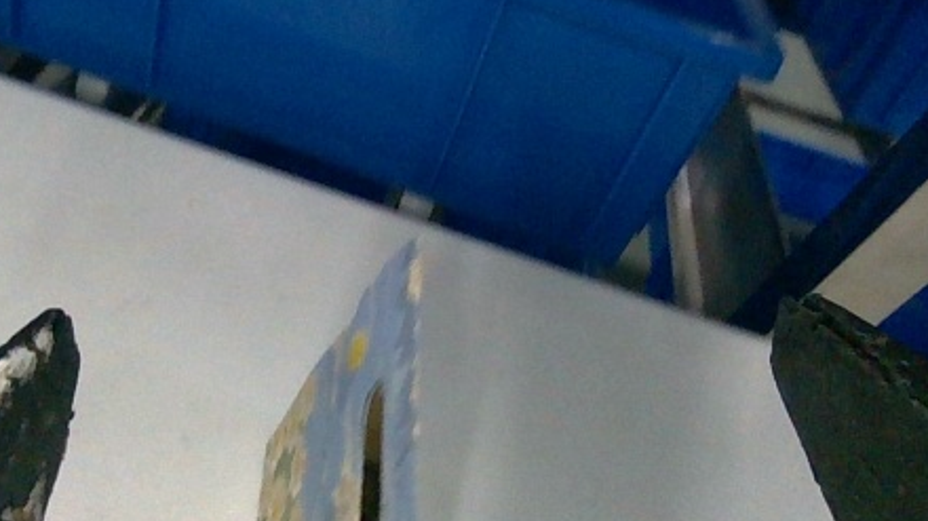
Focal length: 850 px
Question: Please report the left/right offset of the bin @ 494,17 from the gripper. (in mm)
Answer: 63 right

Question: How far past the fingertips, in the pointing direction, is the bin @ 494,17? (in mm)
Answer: 348

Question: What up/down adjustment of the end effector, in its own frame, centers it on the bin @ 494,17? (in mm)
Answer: 102 down

